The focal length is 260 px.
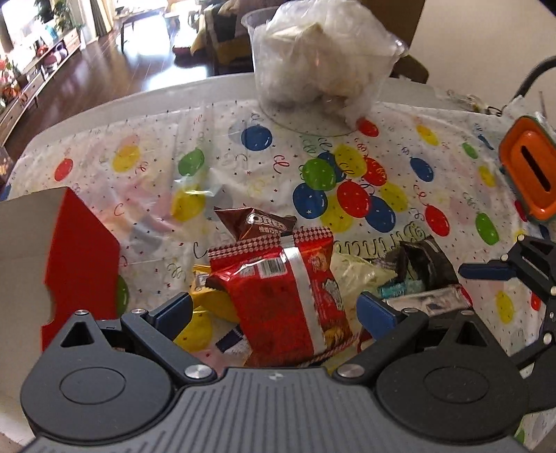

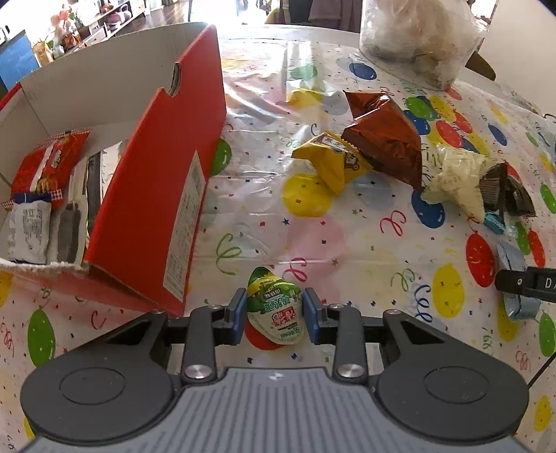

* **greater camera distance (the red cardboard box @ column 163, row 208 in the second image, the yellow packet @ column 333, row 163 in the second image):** The yellow packet.
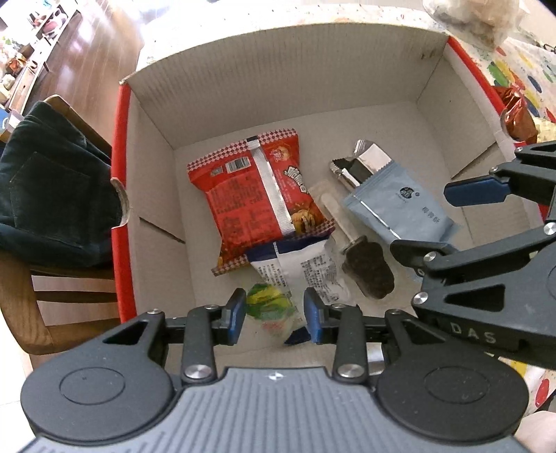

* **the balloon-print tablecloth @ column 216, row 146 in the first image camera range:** 33.4 centimetres.
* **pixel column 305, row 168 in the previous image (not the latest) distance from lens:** 21.9 centimetres.
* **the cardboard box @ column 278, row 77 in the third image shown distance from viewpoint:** 18.7 centimetres.
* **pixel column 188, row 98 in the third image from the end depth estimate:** 39.1 centimetres.
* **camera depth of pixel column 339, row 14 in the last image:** 29.1 centimetres.
